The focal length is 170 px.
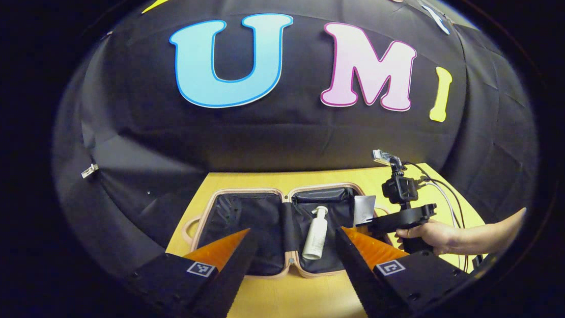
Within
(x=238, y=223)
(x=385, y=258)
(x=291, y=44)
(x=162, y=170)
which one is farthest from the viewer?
(x=162, y=170)

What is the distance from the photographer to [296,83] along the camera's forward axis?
1.291 feet

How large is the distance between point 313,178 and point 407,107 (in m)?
0.499

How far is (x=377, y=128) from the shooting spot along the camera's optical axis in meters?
0.503

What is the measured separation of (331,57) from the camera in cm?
34.3

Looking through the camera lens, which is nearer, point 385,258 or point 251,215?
point 385,258

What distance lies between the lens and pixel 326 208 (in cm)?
44.9

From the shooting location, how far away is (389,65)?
0.341 m

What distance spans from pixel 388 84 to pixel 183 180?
0.937m

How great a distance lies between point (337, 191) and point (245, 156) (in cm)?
35.7

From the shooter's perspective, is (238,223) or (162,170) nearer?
(238,223)

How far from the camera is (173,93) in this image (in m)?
0.367

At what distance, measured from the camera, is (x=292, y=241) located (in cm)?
32.4

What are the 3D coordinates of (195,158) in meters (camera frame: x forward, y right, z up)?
(0.593, -0.351, 0.000)

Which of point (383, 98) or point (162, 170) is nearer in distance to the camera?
point (383, 98)

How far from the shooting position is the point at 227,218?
42.9 centimetres

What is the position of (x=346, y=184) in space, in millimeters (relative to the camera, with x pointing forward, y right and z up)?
(501, 209, -97)

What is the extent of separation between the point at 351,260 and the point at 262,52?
1.525 ft

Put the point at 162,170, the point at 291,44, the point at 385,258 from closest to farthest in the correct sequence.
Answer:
the point at 385,258 → the point at 291,44 → the point at 162,170

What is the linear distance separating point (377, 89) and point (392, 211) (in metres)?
0.471

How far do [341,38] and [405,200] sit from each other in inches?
18.26

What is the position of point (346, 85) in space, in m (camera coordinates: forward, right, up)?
(0.396, 0.179, 0.237)

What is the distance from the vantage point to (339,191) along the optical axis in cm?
50.3
